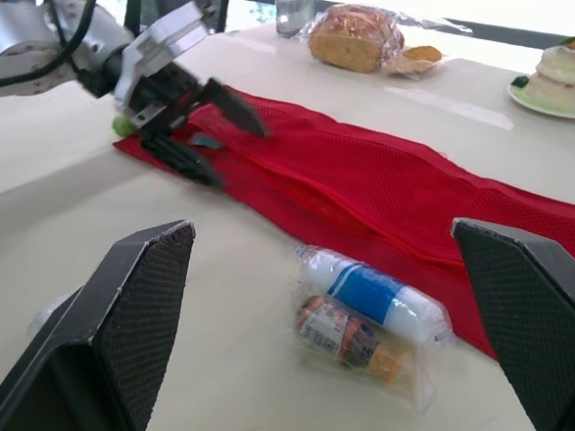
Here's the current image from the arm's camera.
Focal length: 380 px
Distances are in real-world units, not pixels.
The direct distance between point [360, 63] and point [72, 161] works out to 405 millimeters.
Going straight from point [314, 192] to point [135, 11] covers 976 millimeters.
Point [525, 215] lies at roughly 293 millimeters from the camera.
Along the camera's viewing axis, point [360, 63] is 556 millimeters out.
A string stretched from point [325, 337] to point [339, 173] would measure 163 millimeters.
